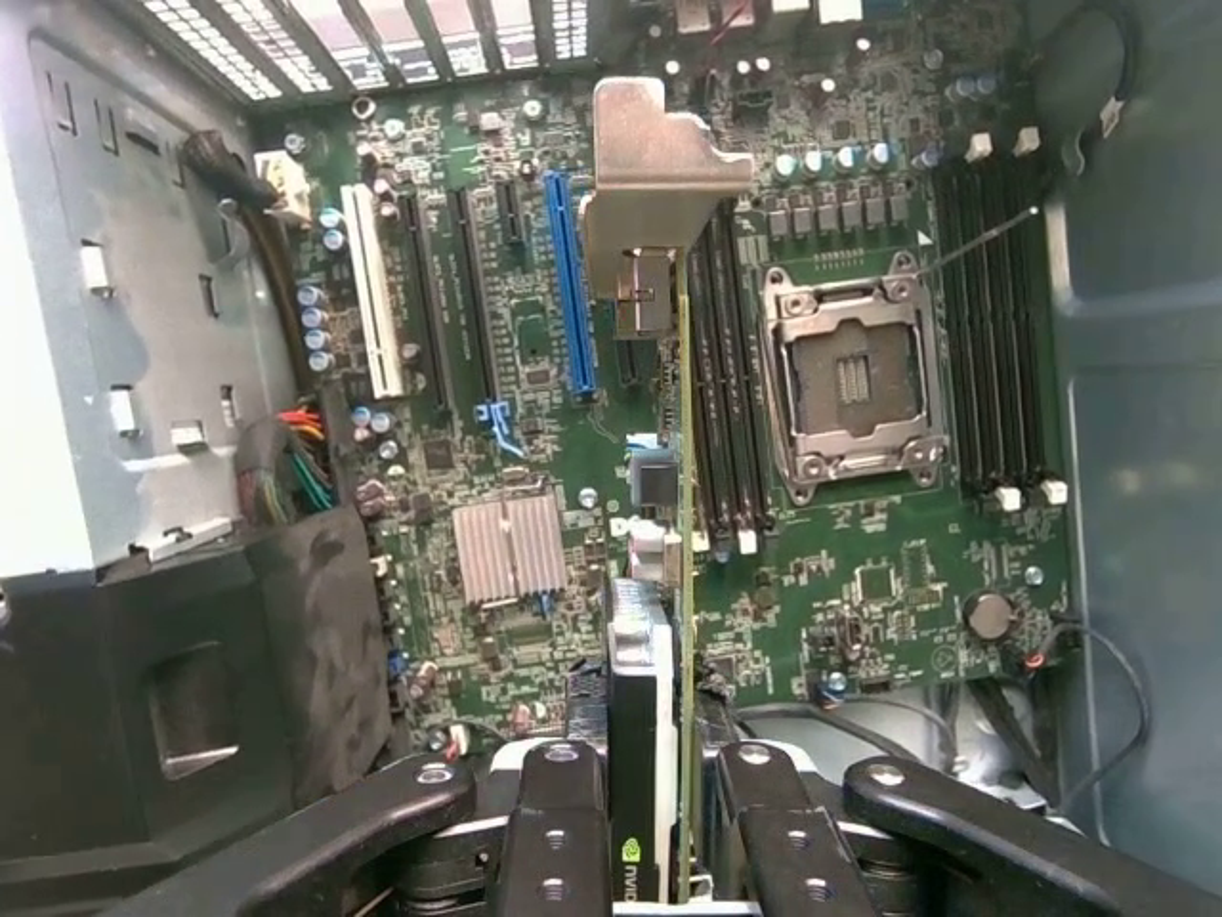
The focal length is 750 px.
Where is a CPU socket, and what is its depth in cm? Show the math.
Position in the image: (850, 383)
Edges: (842, 283), (864, 475)
Apparent size = √((864 − 842)² + (475 − 283)²) = 193 px
True size ≈ 8.3 cm
Depth = focal length × true size ÷ apparent size = 750 × 8.3 ÷ 193 = 32.3 cm
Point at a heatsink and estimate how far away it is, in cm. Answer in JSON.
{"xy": [510, 549], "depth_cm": 32.6}
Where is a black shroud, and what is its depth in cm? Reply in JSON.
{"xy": [191, 709], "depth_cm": 19.9}
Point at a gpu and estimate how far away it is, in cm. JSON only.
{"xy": [650, 669], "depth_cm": 12.4}
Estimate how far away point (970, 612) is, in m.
0.335
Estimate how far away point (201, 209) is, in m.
0.261
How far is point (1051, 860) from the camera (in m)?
0.080
